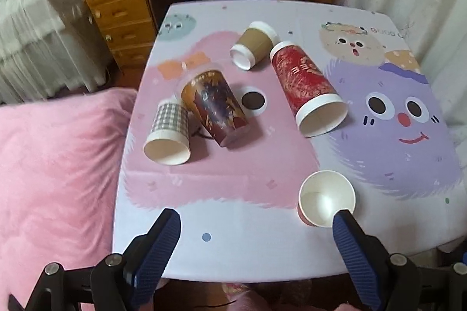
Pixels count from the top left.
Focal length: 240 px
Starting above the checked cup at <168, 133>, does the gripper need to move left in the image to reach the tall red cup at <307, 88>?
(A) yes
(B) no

(B)

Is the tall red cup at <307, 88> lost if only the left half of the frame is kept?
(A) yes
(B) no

(A)

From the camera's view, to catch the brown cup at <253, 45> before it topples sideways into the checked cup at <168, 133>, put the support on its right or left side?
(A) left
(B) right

(A)

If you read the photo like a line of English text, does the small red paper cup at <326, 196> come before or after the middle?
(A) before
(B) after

(B)

